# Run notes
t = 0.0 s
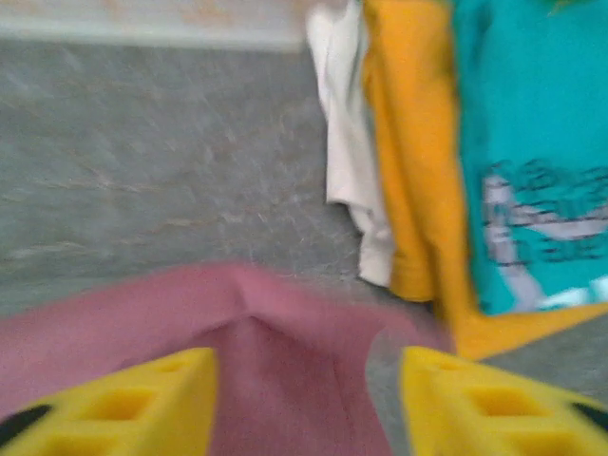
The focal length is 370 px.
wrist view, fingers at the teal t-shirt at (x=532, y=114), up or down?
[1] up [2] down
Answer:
1
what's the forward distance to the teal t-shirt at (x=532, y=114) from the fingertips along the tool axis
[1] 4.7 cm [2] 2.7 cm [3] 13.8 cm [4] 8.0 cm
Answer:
3
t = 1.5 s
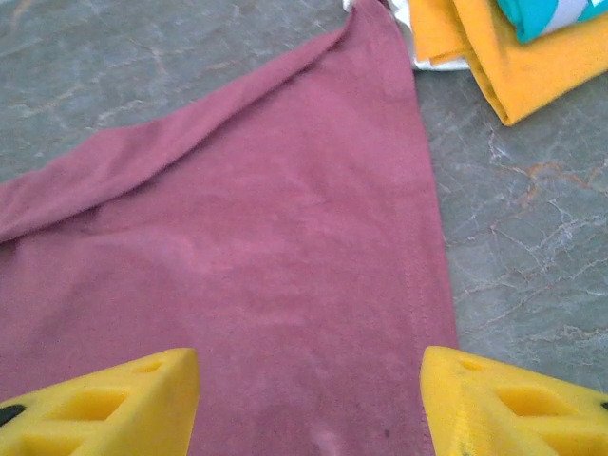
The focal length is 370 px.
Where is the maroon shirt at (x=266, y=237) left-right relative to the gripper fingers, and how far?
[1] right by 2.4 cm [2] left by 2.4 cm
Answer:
2
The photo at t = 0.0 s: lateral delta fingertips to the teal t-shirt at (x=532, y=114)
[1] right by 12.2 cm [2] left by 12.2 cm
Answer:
1
